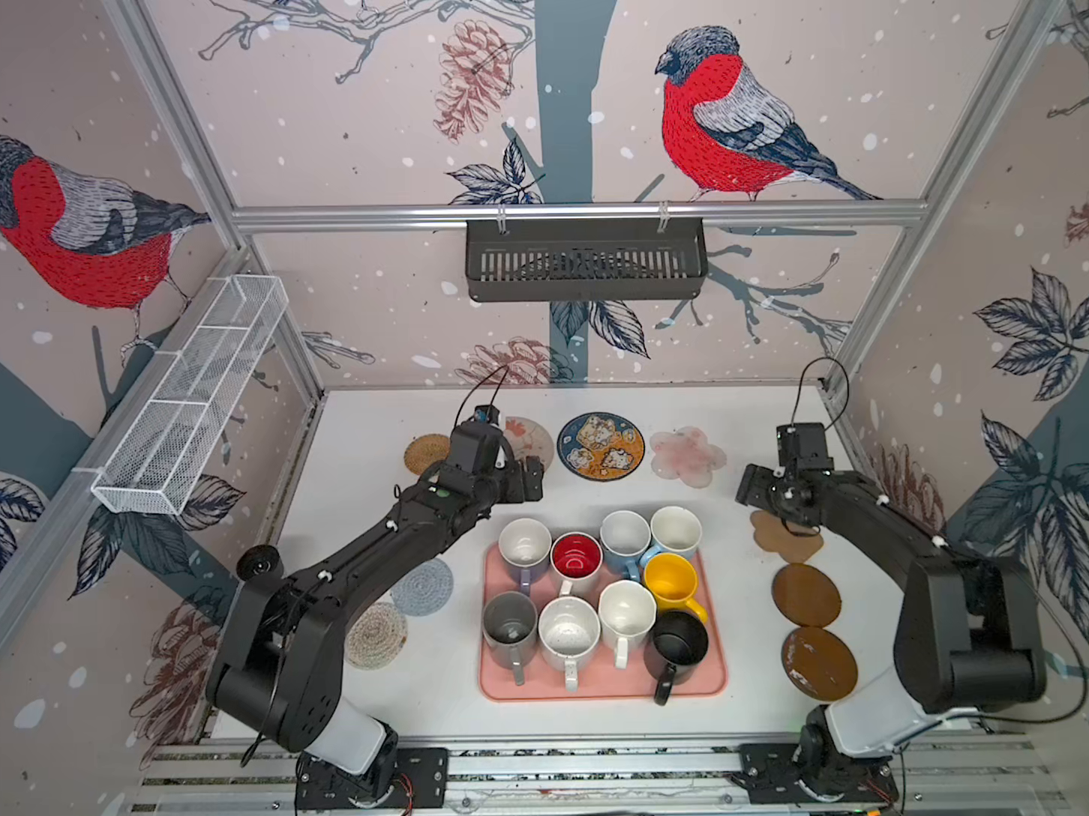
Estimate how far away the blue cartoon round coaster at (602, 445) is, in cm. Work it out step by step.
Actual size ≈ 18.3 cm
Opposite edges: (558, 445), (646, 445)
Apparent size = 646 - 558 = 88 px
Focal length ≈ 550 px
Distance from the camera = focal length · actual size / apparent size = 550 · 18.3 / 88 = 114.4 cm
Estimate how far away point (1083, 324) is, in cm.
66.7
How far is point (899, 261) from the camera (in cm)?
100.8
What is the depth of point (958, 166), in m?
0.870
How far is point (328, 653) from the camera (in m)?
0.445
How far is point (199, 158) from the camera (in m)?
0.853
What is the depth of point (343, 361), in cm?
122.9
